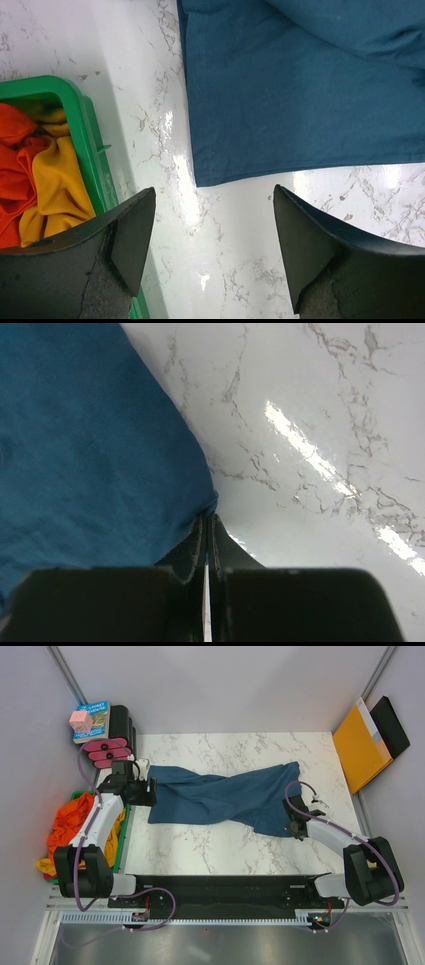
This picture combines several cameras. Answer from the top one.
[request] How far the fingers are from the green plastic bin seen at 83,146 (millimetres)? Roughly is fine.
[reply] roughly 111 millimeters
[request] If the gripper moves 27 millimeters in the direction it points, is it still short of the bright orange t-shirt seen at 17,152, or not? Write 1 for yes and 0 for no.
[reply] 1
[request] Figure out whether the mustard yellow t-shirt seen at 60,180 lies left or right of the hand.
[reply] left
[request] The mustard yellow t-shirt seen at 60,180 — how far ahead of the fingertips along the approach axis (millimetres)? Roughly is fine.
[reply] roughly 28 millimeters
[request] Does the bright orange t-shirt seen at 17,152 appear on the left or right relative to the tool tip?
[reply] left
